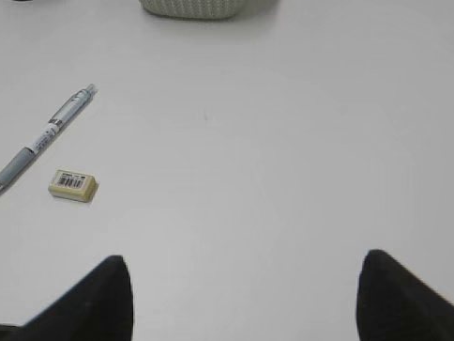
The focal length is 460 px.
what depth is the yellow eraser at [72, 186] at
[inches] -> It's about 15.1 in away.
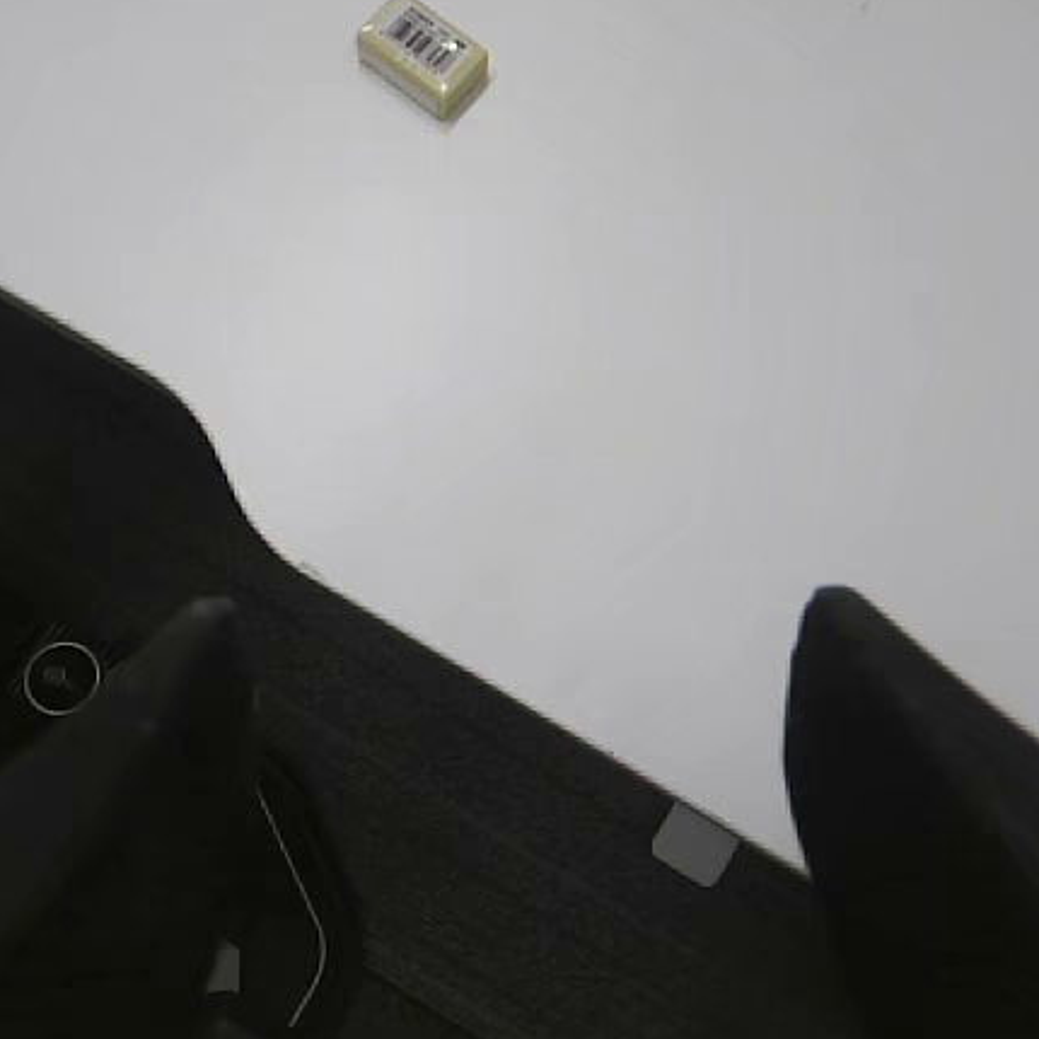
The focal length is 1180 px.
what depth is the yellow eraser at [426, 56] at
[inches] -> It's about 12.9 in away.
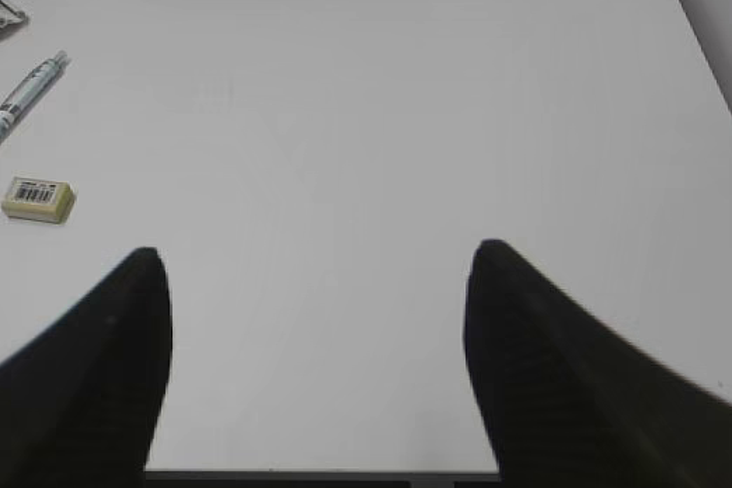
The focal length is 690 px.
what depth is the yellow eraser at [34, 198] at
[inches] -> It's about 15.2 in away.
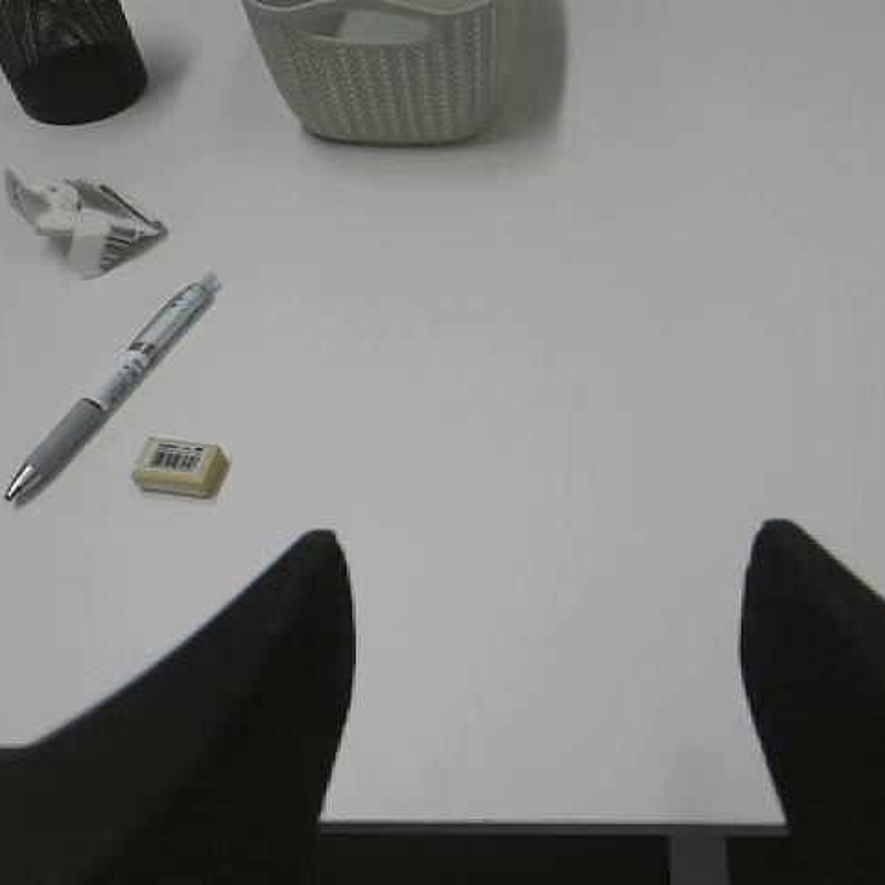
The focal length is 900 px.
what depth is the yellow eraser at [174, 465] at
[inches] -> It's about 15.3 in away.
